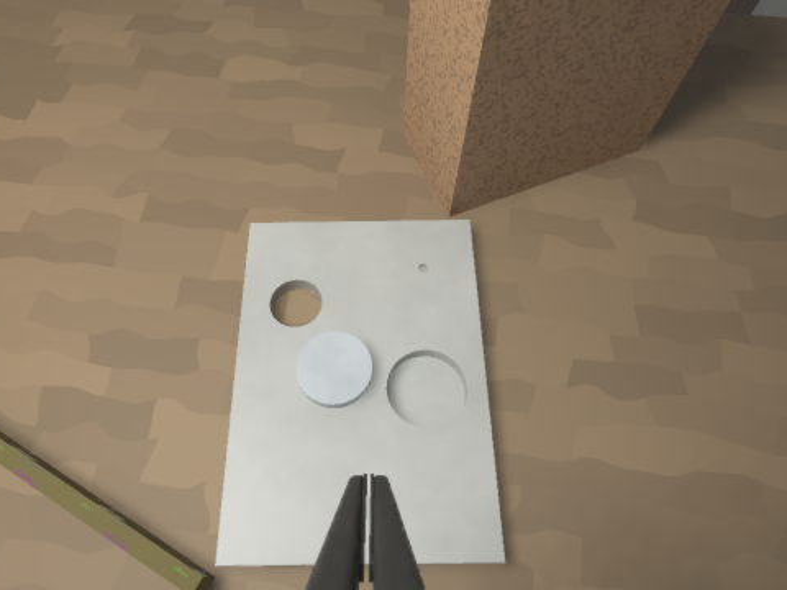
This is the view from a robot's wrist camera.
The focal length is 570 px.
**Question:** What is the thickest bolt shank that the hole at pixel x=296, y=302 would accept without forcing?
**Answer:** 3.1cm

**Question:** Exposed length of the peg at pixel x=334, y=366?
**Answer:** 0.8cm

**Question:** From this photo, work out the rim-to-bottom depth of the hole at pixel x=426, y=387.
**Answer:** 1.0cm

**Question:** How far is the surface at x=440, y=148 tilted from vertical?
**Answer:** 0 degrees

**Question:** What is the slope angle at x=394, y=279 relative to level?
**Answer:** 0 degrees

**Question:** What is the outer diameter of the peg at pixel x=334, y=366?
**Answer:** 4.1cm

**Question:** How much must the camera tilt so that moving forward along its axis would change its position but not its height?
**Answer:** 63 degrees

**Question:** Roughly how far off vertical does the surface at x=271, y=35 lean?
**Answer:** 90 degrees

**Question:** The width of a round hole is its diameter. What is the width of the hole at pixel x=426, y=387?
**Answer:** 4.4cm

